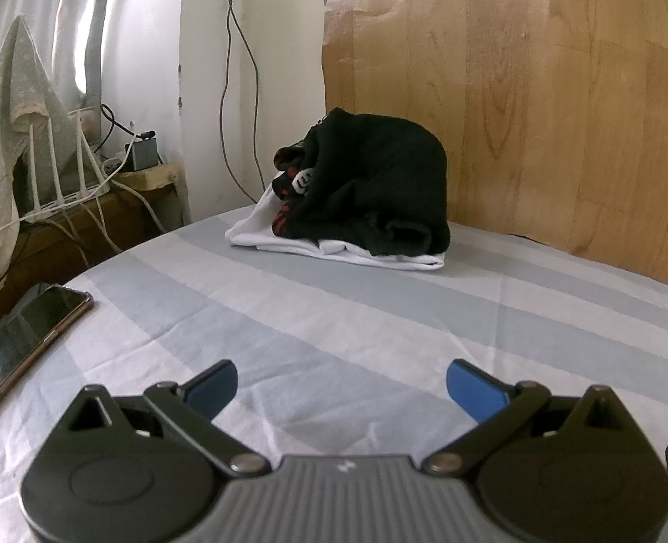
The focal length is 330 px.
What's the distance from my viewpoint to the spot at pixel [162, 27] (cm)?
44.0

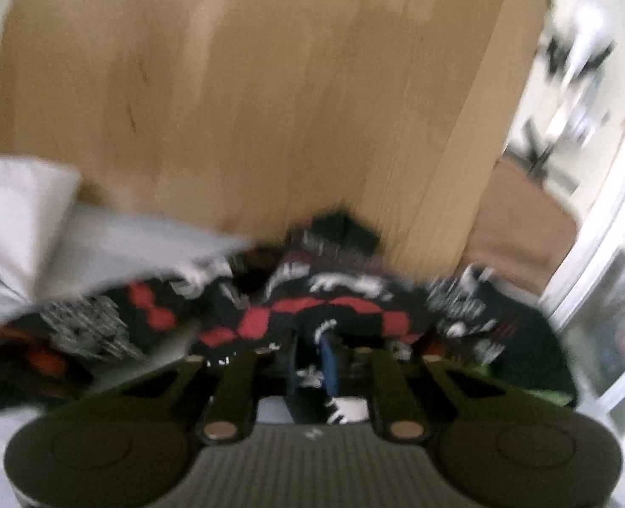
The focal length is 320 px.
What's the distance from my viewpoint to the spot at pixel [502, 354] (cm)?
31.0

